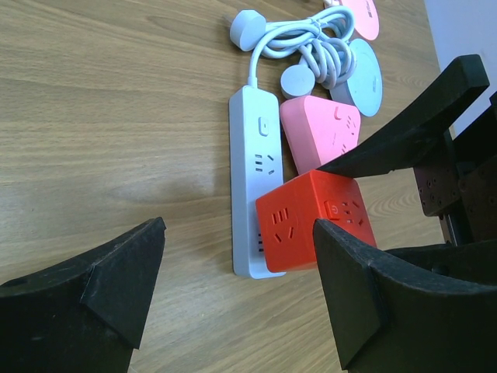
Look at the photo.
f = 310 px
Query: Which way should the gripper move sideways to back away from the pink cube adapter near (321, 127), left or right, from the camera's view?
(A) right (B) left
Result: (B)
Query: On which side of the pink cube adapter, left or right as the camera sees it, should a brace go so it doesn't tip when the gripper pushes it sideways?
(A) right (B) left
Result: (A)
